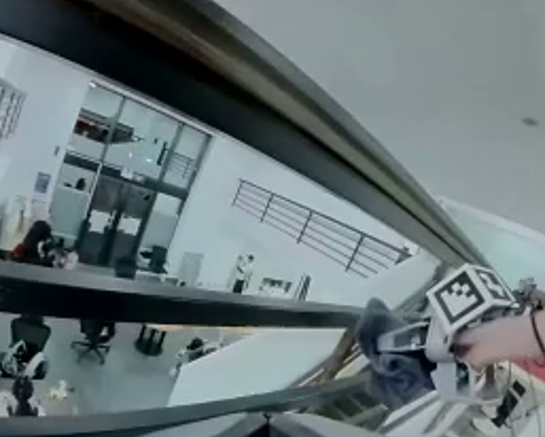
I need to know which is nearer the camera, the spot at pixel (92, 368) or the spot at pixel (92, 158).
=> the spot at pixel (92, 368)
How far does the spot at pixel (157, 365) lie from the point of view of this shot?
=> about 18.1 feet
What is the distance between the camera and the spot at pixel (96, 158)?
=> about 25.4 feet
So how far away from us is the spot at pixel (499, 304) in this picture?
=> about 1.1 feet
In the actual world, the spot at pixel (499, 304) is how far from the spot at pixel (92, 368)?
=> about 19.4 feet
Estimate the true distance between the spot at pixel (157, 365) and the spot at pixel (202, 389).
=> about 11.4 feet
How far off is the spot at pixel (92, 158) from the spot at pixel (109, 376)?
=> about 18.3 feet
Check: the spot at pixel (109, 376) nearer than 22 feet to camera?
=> yes
